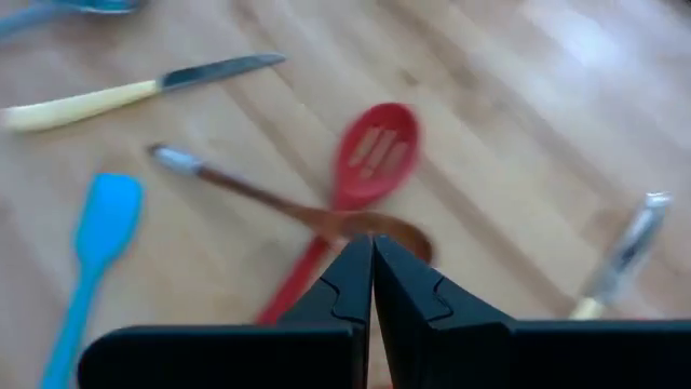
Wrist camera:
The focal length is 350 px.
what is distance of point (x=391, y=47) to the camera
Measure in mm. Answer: 312 mm.
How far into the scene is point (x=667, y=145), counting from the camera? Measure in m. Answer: 0.292 m.
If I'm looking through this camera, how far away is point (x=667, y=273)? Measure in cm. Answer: 25.7 cm.
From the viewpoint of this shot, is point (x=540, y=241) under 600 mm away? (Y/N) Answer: Y.
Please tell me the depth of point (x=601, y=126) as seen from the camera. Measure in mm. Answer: 295 mm.
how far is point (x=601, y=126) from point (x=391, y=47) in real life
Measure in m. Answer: 0.192 m.
